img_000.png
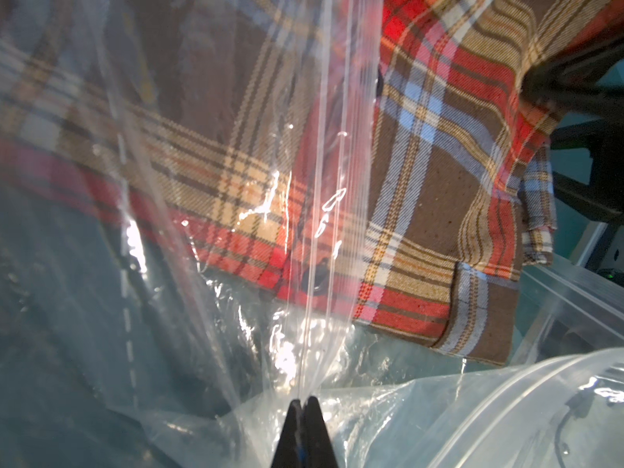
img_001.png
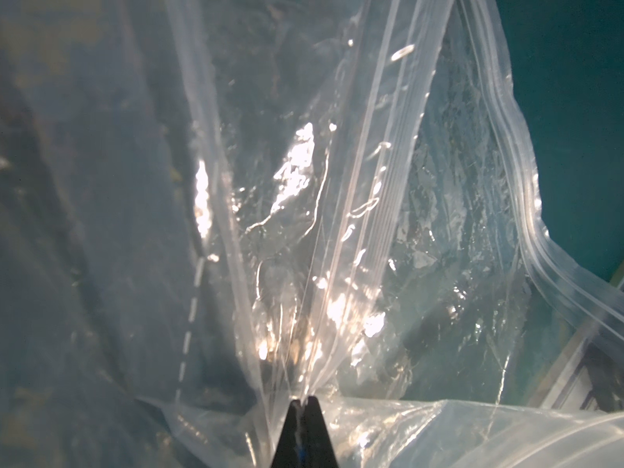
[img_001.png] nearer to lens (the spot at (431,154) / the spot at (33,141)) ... The spot at (33,141).
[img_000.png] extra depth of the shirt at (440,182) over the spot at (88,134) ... 6 cm.
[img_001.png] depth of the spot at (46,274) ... 7 cm.
